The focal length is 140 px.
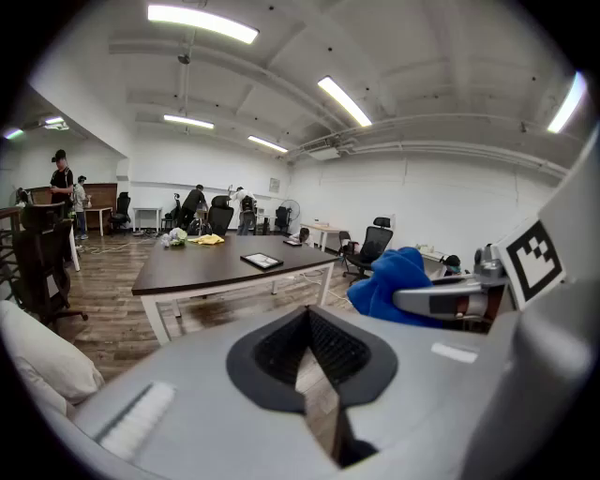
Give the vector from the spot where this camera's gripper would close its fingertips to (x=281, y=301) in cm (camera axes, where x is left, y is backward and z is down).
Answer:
(26.7, -152.3, 72.5)

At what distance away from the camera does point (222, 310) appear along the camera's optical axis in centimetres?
126.4

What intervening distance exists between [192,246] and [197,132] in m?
4.828

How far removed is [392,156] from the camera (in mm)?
2876

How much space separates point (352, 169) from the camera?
12.186 feet

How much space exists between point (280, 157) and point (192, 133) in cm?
332.2

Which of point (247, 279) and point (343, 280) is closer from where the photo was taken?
point (247, 279)

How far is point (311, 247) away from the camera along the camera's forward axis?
1302 millimetres

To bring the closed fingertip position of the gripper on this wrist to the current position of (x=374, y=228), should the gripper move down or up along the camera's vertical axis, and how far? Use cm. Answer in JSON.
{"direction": "up", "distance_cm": 23.9}

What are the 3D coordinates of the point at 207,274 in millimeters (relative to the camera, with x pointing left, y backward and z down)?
(398, -515, 152)

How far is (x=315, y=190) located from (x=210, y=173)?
3.572 metres

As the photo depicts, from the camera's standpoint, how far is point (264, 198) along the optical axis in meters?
5.303

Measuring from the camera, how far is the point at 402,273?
15.5cm

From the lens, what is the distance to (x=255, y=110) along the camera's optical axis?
2844mm

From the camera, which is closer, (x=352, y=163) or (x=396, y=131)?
(x=396, y=131)

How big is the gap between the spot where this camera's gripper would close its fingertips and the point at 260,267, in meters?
0.636

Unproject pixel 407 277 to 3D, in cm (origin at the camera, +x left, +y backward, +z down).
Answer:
(-13.2, -15.1, 4.9)

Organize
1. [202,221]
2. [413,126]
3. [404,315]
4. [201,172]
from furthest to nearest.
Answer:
[201,172] > [413,126] > [202,221] > [404,315]

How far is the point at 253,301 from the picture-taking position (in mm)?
1537

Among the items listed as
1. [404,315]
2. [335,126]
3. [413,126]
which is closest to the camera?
[404,315]

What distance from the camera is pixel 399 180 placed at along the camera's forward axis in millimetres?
2788

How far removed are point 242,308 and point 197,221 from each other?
1.093m

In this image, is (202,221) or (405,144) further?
(405,144)

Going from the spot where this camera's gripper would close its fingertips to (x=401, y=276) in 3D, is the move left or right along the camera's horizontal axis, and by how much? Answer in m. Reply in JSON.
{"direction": "right", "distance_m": 0.117}

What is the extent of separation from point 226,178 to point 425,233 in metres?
5.794

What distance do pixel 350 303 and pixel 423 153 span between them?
3.570m

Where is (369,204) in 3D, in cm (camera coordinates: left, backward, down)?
(-169.6, -333.3, -84.3)
